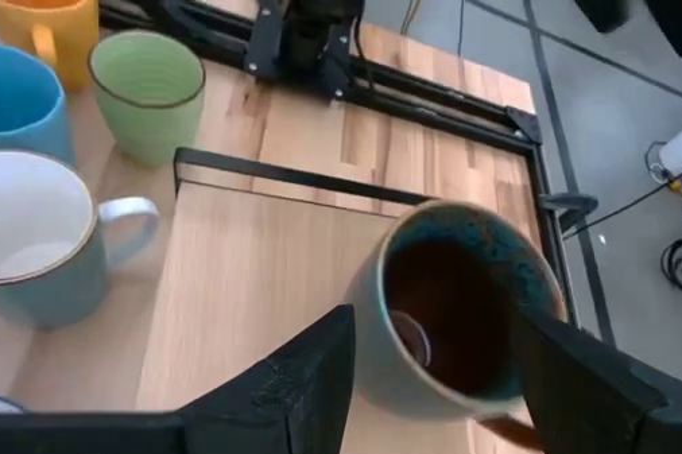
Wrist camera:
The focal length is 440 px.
Query: Does the pale green ribbed ceramic mug at (147, 72) fail to be farther from the camera than the dark mug at (456, 276)?
Result: No
Query: Counting objects from the left edge of the photo, would the handle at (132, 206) be counted before the dark mug at (456, 276)?
Result: Yes
Query: Say the handle is blown rightward. Does it drift toward the edge or the middle of the image?
Result: The middle
Query: Which side of the pale green ribbed ceramic mug at (147, 72) is the dark mug at (456, 276) not on, left or right?
Result: Left
Query: Ranked by vertical place in the image, with rank 1 nearest the top edge, which of the pale green ribbed ceramic mug at (147, 72) or the handle has the higher-numbered rank?
Result: The handle
Query: Annotating this image, I draw a line starting at the pale green ribbed ceramic mug at (147, 72) and ending at the gripper. Does it head right or left?
Result: Right
